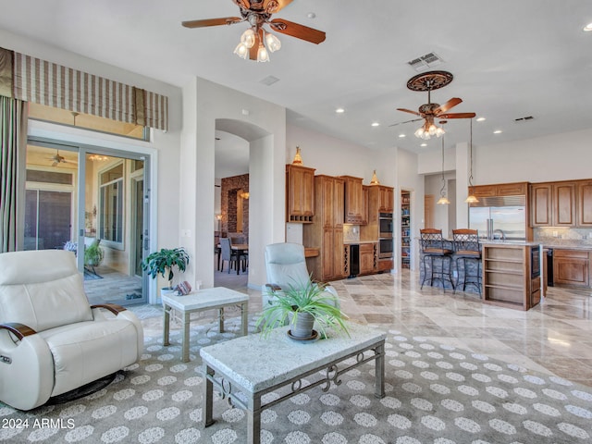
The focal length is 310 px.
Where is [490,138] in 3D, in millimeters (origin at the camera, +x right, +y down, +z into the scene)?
(4698, -2020, 7543)

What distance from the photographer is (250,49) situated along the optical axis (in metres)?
2.94

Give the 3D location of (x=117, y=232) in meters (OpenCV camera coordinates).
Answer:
(-2.77, 0.16, 4.84)

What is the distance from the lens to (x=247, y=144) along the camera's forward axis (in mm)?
8234

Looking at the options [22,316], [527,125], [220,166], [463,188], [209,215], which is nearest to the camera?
[22,316]

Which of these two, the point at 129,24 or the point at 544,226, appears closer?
the point at 129,24

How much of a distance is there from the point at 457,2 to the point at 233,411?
4.07 metres

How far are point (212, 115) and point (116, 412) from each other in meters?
4.13

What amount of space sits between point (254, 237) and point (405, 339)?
3.51 m

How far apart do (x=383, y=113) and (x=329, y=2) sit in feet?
10.8

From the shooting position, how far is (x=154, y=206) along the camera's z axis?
4887 millimetres

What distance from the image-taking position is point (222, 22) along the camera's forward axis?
2678 millimetres

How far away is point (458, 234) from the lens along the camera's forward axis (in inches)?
230

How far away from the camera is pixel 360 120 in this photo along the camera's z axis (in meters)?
6.53

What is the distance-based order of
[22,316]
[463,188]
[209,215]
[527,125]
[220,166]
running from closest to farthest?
[22,316], [209,215], [527,125], [463,188], [220,166]

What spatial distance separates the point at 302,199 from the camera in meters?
6.51

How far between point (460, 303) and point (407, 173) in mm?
4756

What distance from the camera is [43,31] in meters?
3.66

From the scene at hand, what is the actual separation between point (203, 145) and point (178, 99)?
3.24 ft

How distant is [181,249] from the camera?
195 inches

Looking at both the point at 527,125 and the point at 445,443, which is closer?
the point at 445,443

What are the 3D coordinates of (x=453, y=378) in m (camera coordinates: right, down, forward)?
(1.30, 1.30, 2.58)

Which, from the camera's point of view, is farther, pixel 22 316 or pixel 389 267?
pixel 389 267
